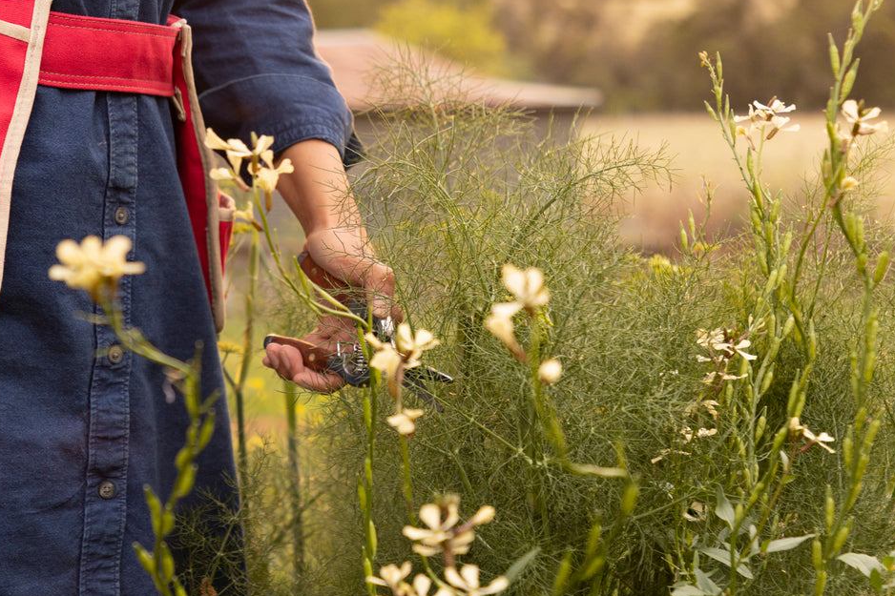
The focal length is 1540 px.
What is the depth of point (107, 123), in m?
1.125
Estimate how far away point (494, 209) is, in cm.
99.2
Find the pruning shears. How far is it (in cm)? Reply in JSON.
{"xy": [349, 351], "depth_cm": 96.1}
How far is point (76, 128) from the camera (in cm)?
110.0
